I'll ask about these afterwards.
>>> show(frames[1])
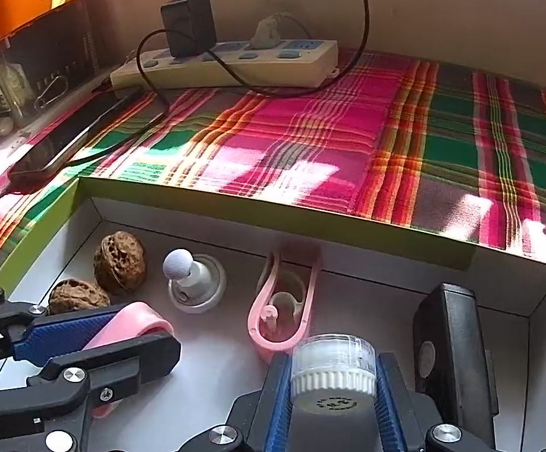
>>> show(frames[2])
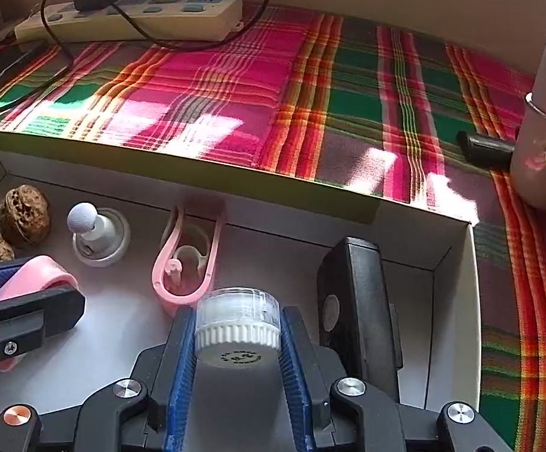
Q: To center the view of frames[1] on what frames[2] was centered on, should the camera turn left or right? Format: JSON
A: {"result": "right"}
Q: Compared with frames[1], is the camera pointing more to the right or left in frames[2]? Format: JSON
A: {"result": "right"}
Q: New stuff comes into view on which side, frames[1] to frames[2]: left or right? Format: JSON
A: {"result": "right"}
